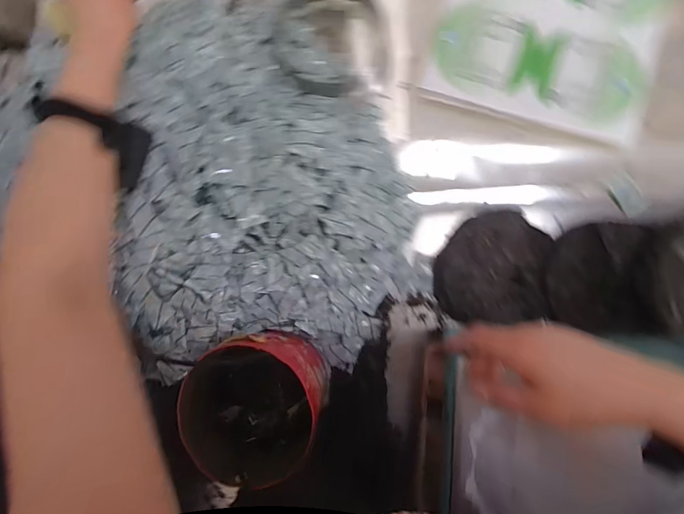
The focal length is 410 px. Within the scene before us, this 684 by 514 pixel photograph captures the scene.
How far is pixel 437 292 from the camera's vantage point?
0.644 m

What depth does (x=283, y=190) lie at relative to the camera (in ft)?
1.824

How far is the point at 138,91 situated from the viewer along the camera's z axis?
55.6 cm

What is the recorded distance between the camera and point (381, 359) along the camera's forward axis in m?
0.645

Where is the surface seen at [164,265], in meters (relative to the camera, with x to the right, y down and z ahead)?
(-0.238, 0.012, 0.546)

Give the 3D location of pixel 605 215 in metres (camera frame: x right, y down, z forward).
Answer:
(0.412, -0.064, 0.637)

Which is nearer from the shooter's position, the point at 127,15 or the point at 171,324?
the point at 127,15

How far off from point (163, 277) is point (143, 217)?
8.3 centimetres

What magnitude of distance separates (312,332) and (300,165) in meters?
0.247

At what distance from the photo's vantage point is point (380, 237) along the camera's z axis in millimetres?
624

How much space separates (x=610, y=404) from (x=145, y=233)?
1.740 feet

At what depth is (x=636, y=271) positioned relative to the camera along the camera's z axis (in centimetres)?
59.8

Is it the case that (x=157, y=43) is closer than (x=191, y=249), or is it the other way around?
(x=191, y=249)

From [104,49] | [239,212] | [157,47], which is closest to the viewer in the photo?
[104,49]

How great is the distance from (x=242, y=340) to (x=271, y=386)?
0.106 m

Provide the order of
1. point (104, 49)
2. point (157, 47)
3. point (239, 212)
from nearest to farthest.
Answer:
point (104, 49) < point (239, 212) < point (157, 47)

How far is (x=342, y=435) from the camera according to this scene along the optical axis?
634 millimetres

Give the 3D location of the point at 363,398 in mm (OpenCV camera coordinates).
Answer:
(34, 222, 641)

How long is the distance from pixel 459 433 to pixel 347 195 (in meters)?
0.352

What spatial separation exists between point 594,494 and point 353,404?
1.067 ft

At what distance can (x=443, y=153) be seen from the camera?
633 mm

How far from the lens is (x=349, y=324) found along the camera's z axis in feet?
2.093

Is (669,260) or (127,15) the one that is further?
(669,260)
